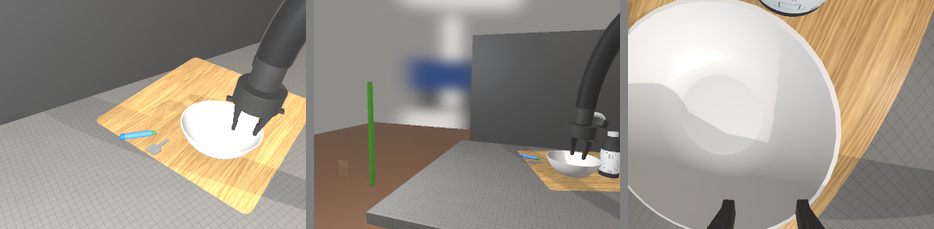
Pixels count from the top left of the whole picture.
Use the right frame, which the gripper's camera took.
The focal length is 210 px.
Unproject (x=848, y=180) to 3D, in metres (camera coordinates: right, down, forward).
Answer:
(0.065, 0.062, 0.188)

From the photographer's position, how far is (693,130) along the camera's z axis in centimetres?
16.8

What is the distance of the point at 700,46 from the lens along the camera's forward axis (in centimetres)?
13.6

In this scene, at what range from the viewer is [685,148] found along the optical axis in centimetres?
17.1

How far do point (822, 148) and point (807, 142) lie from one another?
0.60 inches

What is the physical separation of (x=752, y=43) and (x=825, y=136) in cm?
7.5

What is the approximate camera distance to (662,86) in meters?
0.148

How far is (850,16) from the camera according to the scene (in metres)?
0.145

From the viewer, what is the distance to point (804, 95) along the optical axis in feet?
0.445

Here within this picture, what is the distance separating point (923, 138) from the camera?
0.176m

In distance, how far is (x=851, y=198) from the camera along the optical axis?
19.5 centimetres

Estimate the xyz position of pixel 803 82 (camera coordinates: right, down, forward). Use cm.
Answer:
(1.4, -2.0, 13.0)
